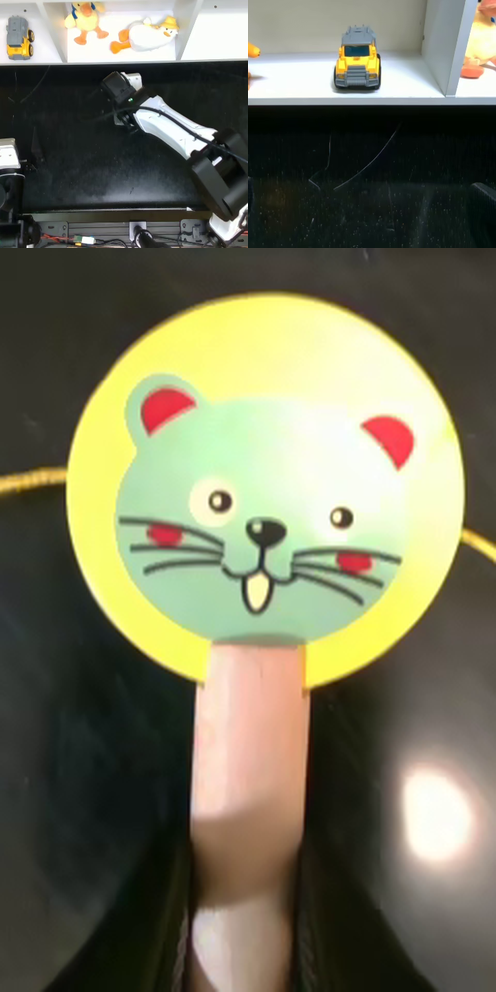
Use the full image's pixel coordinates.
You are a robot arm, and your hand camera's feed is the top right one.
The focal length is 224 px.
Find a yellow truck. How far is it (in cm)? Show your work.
Location: (357, 61)
Endpoints: (339, 56), (379, 58)
Size in pixels = sqrt((379 - 339)^2 + (58 - 56)^2) = 40 px
Physical size ≈ 5.3 cm
Distance from the camera = focal length * physical size / size in pixels = 224 * 5.3 / 40 = 29.7 cm
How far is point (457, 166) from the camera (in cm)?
30.7
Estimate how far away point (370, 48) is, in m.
0.282
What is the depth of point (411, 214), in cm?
25.0
